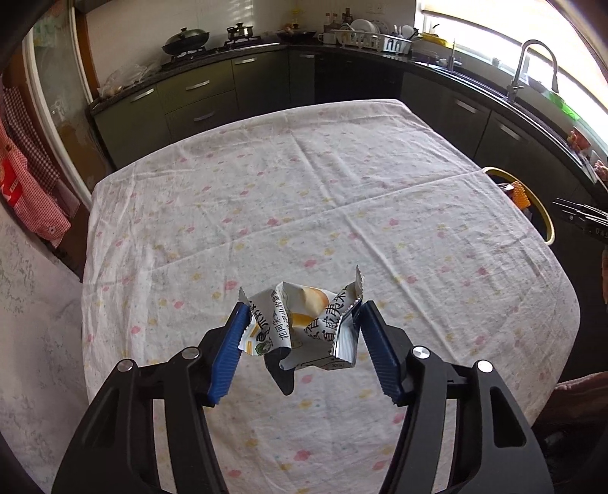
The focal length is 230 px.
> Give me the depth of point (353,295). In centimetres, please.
10.9 centimeters.
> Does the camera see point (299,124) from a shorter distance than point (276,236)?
No.
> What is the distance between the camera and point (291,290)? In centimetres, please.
11.3 centimeters.
